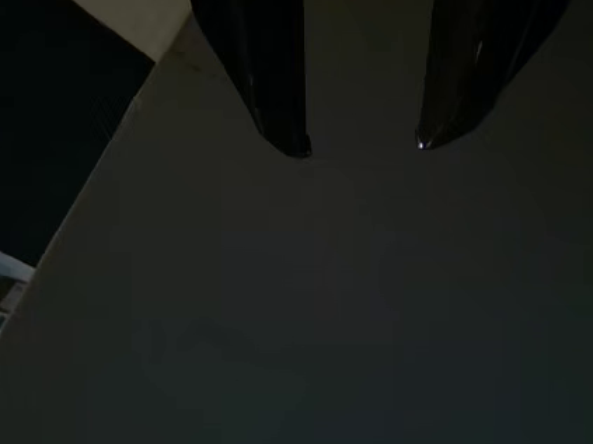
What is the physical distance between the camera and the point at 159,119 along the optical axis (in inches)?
10.06

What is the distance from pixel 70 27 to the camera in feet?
3.161

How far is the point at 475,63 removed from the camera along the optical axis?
8.1cm

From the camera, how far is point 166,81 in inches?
10.54

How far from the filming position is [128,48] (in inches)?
38.46

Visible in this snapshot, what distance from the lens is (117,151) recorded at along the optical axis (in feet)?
0.794

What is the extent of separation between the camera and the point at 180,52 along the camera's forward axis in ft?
0.914

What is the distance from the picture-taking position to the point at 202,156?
254 millimetres
